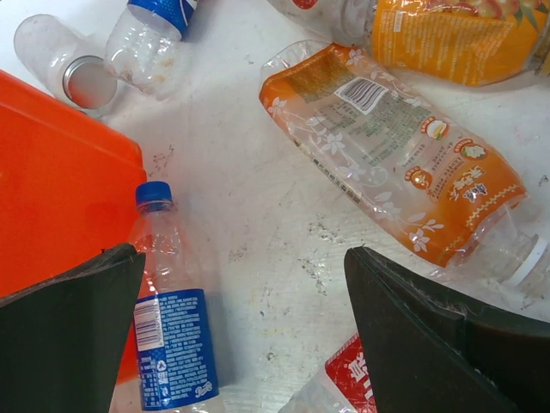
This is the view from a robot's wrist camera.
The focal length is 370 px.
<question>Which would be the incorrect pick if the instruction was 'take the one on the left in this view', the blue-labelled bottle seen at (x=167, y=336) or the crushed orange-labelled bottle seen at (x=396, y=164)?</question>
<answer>the crushed orange-labelled bottle</answer>
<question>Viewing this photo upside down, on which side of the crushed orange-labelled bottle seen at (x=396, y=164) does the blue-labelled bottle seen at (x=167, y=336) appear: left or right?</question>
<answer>right</answer>
